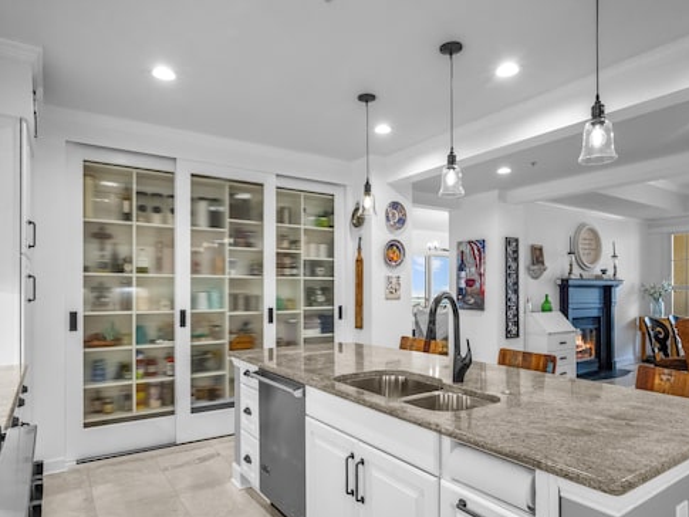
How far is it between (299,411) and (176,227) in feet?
7.41

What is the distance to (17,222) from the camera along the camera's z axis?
2.59m

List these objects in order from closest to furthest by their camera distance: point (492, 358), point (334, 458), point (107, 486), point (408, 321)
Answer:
point (334, 458) < point (107, 486) < point (408, 321) < point (492, 358)

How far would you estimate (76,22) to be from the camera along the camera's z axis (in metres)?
2.41

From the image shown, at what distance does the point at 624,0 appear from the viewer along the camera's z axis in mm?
2091

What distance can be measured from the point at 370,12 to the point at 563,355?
17.9 feet

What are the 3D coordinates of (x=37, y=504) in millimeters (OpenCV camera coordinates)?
(-722, 580, 1170)

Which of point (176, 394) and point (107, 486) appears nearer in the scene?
point (107, 486)

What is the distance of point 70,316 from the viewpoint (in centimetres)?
367

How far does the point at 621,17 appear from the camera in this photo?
7.28 feet

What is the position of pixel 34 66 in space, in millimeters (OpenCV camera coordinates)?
(-1747, -1091, 2734)

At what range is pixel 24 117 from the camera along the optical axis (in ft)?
8.55

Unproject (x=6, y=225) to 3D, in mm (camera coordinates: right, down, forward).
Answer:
(-1765, -177, 2560)

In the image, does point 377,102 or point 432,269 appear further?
point 432,269

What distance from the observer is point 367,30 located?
2450 mm

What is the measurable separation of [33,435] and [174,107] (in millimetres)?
2784

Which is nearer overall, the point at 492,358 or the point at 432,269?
the point at 492,358

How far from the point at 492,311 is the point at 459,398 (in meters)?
4.16

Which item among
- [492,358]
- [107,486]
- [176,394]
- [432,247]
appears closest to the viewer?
[107,486]

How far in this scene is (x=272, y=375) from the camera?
2.72 m

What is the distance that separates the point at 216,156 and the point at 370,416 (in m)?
3.08

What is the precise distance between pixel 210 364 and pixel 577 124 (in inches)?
140

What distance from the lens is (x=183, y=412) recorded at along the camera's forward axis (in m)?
4.08
